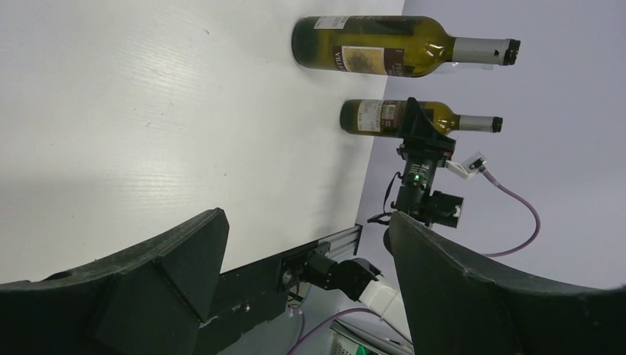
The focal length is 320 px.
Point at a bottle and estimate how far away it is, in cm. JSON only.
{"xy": [396, 46], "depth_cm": 39.6}
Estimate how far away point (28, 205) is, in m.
0.243
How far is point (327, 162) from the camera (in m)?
0.664
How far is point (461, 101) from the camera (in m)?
0.810
